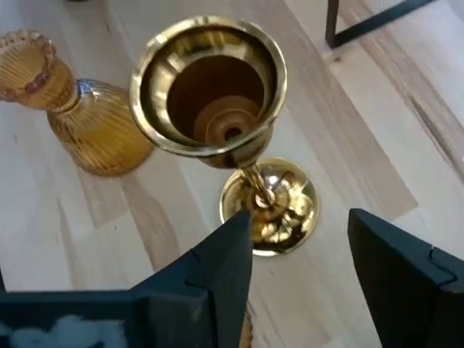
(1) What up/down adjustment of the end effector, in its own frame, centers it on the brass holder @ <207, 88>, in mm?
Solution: up 42 millimetres
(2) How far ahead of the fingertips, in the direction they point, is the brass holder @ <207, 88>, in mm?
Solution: 45 millimetres
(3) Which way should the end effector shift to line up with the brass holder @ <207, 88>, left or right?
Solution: left
